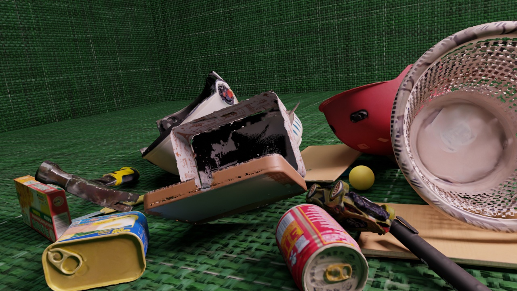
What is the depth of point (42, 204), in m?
0.550
